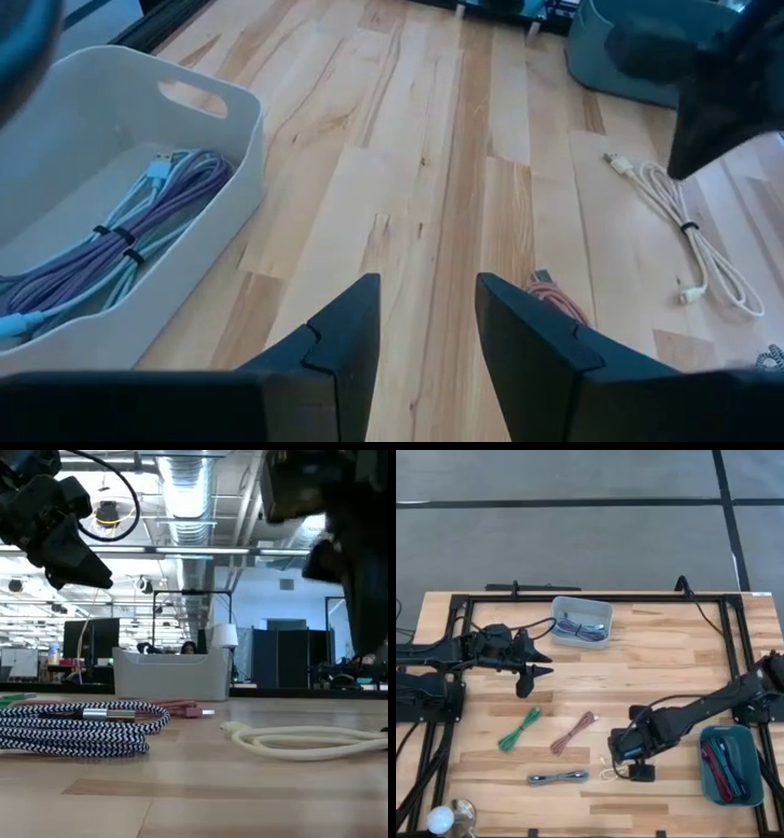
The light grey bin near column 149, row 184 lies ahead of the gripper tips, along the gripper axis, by 19.1 centimetres.
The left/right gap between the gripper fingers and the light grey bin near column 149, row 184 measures 19.6 centimetres left.
